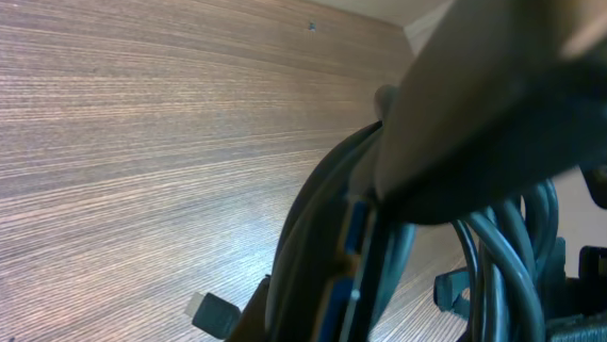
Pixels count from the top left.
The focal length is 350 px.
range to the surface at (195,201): 32 cm
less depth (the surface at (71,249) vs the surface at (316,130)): the surface at (71,249)
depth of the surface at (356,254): 6 cm
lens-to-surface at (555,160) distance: 4 cm
